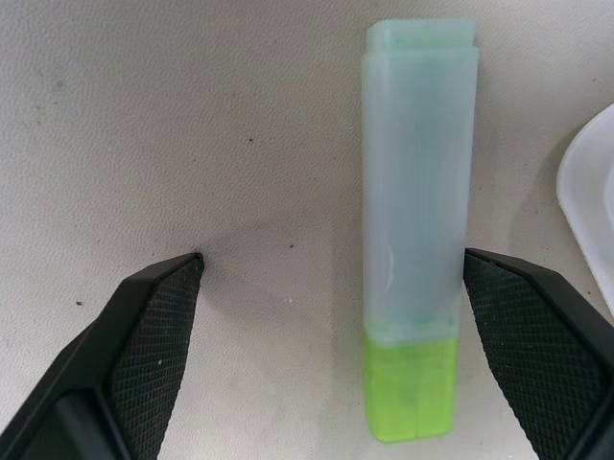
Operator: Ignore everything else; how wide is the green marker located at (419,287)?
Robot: 2.4 cm
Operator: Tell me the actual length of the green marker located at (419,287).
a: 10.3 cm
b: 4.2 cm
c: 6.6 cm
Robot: a
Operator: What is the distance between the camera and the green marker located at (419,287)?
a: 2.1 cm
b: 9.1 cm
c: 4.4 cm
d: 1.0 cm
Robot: b
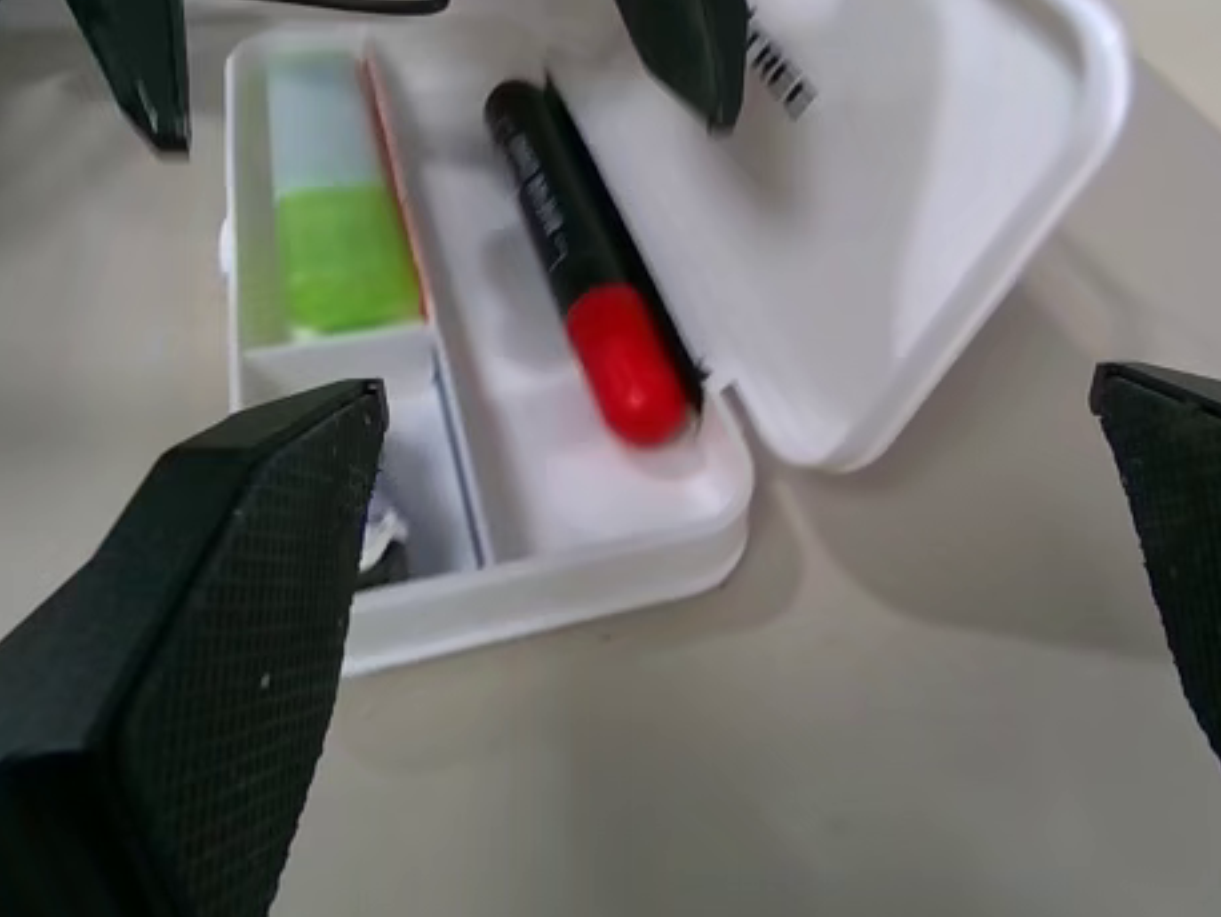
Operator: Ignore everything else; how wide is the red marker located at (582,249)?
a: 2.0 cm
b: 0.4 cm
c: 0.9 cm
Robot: a
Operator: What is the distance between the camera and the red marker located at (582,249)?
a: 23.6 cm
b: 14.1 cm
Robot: a
